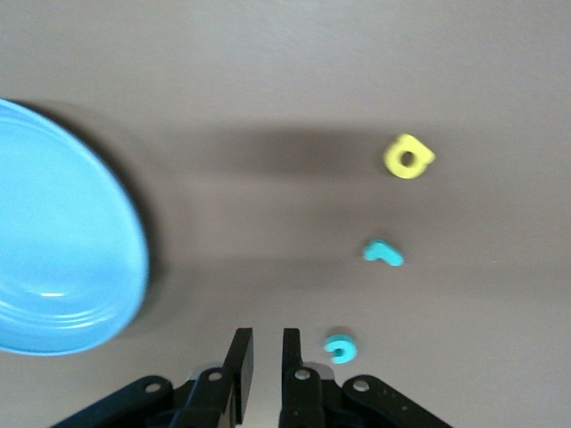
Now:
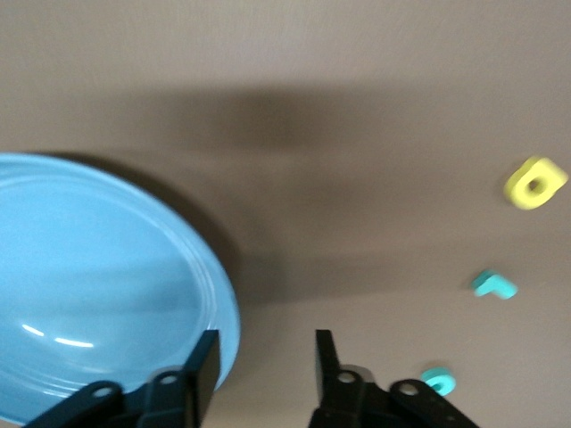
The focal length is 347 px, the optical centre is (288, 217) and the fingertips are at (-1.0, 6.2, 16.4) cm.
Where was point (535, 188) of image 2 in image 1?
[408, 162]
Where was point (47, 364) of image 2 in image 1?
out of view
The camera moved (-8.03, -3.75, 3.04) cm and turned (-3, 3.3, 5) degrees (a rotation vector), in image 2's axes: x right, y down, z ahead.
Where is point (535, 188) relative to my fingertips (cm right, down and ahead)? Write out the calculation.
In image 1: (408, 162)
Lens distortion: small
Without the rotation = (408, 162) rotated by (3, -3.3, -5) degrees = (381, 135)
Disparity in x = 381 - 535 = -154 px
Pixels from centre = 381 - 288 = 93 px
Depth = (focal length * move right - pixels from centre * move ahead) / disparity = (347 * (-8.03) - 93 * 3.04) / (-154) = (-2786.41 - 282.72) / (-154) = -3069.13 / (-154) = 19.9 cm
Right of the camera ≈ 14.4 cm
Down from the camera ≈ -1.7 cm
Offset = (right, down, depth) - fingertips = (14.4, -1.7, 19.9) - (-1.0, 6.2, 16.4) = (15.4, -7.9, 3.5) cm
Between the fingers? no
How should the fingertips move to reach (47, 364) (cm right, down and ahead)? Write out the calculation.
In image 1: out of view, so can't triangulate
Estimated depth ≈ 23.4 cm
Right of the camera ≈ -16.4 cm
Down from the camera ≈ 10.0 cm
Offset = (right, down, depth) - fingertips = (-16.4, 10.0, 23.4) - (-1.0, 6.2, 16.4) = (-15.4, 3.8, 7.0) cm
Between the fingers? no
